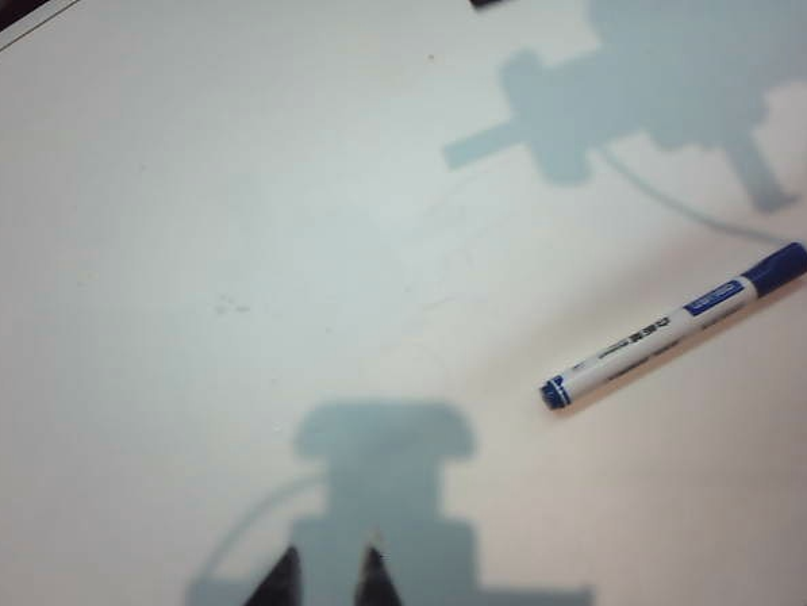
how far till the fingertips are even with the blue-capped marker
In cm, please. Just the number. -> 21.6
